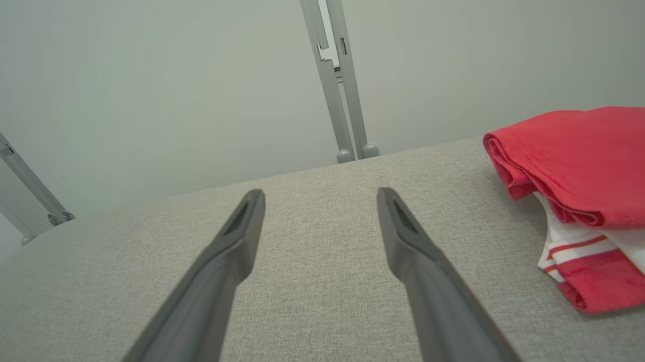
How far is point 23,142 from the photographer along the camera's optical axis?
31.31 inches

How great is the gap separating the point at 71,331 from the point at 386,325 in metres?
0.310

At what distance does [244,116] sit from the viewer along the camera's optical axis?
28.12 inches

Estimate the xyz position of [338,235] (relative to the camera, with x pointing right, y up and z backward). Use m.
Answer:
(0.015, -0.055, -0.289)

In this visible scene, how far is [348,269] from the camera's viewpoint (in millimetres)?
251

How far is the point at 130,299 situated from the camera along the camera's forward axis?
0.284 m

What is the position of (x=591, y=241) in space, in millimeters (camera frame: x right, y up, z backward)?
(180, -41, -192)

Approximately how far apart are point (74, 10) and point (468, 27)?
874mm

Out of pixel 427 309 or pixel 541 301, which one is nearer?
pixel 427 309

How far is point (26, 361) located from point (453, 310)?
397 millimetres

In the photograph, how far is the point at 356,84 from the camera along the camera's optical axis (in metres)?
0.660

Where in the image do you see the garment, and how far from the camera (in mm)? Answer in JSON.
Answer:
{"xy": [604, 170], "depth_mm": 196}

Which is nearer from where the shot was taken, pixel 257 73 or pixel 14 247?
pixel 257 73

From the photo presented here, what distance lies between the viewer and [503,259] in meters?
0.225

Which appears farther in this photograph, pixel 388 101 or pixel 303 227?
pixel 388 101

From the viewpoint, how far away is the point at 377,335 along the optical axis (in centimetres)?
19.9

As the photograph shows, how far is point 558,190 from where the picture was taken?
200 millimetres

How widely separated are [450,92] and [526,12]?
0.198 meters
